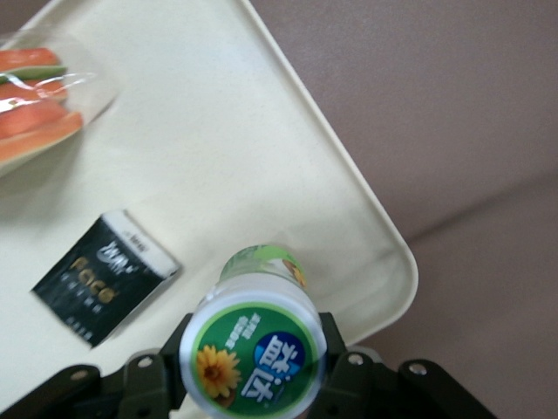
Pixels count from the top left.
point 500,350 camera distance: 8.4 inches
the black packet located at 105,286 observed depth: 7.9 inches
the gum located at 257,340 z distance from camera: 4.6 inches
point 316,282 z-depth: 8.4 inches
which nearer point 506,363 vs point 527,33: point 527,33
